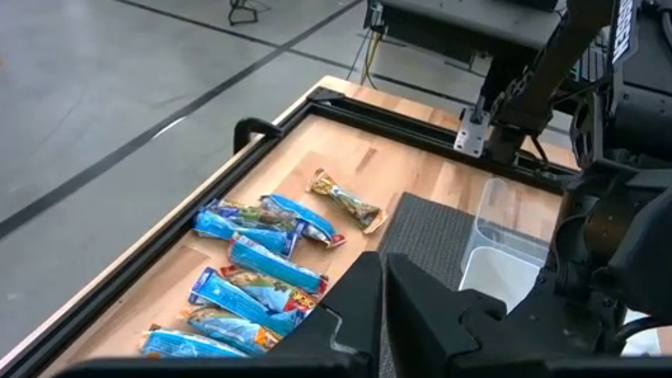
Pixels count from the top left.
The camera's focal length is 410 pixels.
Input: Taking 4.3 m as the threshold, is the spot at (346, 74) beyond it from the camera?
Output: No.
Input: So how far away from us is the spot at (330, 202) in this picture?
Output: 0.61 m.
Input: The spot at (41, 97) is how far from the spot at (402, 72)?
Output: 2.24 m.
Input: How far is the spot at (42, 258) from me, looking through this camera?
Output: 1.44 m.
